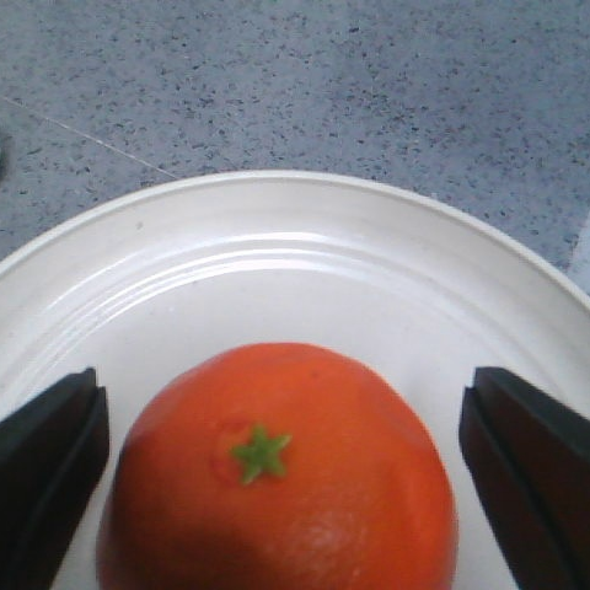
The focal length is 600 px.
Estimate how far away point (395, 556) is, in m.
0.101
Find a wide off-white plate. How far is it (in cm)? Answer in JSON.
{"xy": [177, 273], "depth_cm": 19.3}
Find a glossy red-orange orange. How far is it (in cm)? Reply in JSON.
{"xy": [347, 509], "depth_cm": 10.3}
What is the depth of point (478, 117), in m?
0.259
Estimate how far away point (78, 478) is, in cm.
10.4
